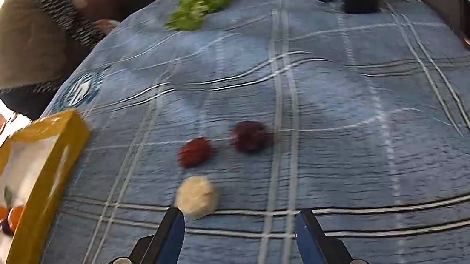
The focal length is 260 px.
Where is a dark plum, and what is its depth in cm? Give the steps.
Position in the image: (251, 136)
Opposite edges: (252, 120), (252, 153)
Apparent span = 153 - 120 = 33 px
Real span ≈ 2.5 cm
Depth = focal length × real span / apparent span = 260 × 2.5 / 33 = 19.7 cm
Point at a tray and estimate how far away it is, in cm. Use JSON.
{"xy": [72, 146], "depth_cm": 28.0}
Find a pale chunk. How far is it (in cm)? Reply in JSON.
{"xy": [196, 191], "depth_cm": 17.7}
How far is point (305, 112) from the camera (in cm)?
21.3
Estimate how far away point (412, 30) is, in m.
0.230
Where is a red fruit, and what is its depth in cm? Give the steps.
Position in the image: (194, 151)
Opposite edges: (178, 161), (210, 144)
Apparent span = √((210 - 178)² + (161 - 144)²) = 36 px
Real span ≈ 3.1 cm
Depth = focal length × real span / apparent span = 260 × 3.1 / 36 = 22.4 cm
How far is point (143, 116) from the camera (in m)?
0.290
